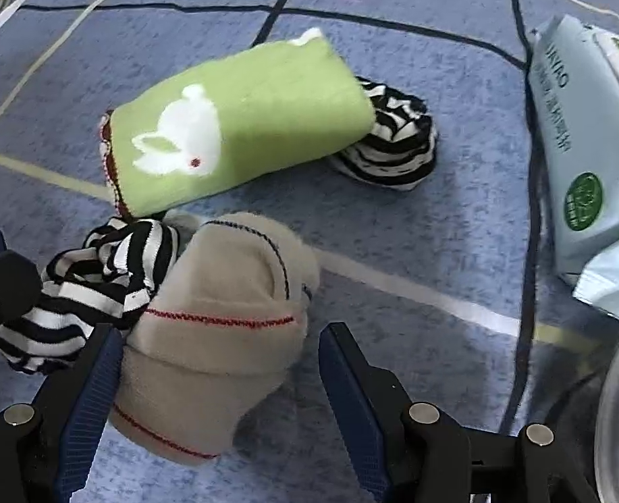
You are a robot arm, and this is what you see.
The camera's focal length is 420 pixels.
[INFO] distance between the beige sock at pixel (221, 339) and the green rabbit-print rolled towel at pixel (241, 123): 8.7 cm
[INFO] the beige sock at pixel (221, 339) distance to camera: 10.8 cm
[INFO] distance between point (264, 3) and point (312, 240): 18.1 cm
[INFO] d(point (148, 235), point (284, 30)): 16.8 cm
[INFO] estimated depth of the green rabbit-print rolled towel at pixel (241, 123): 15.4 cm
